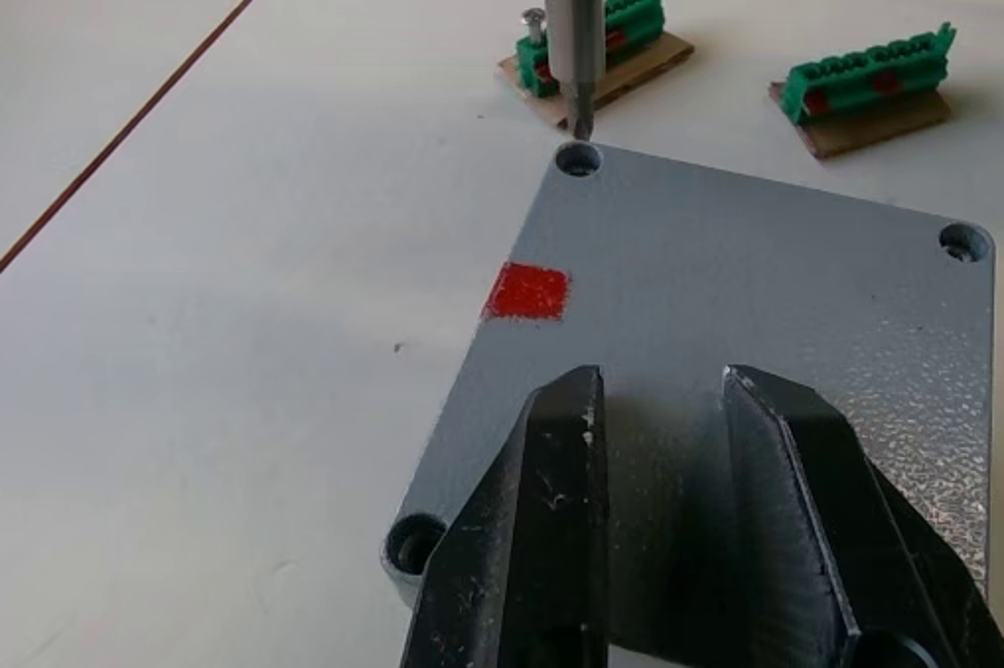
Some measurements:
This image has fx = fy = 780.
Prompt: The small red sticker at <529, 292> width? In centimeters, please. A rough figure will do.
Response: 1cm

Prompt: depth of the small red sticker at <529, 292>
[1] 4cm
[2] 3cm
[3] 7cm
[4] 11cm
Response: 4

